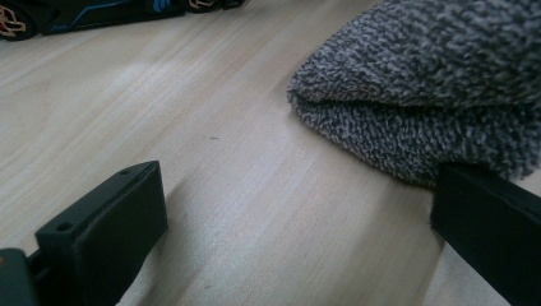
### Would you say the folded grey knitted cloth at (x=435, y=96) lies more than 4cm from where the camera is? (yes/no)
Yes.

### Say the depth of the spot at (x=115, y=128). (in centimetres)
11.5cm.

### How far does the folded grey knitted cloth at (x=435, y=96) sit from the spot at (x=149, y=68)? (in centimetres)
11.9cm.

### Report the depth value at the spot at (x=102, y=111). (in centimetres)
11.9cm.

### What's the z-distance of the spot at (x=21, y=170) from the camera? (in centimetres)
10.6cm.

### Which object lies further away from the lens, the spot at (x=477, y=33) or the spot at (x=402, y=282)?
The spot at (x=402, y=282).

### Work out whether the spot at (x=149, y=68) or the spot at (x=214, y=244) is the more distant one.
The spot at (x=149, y=68).

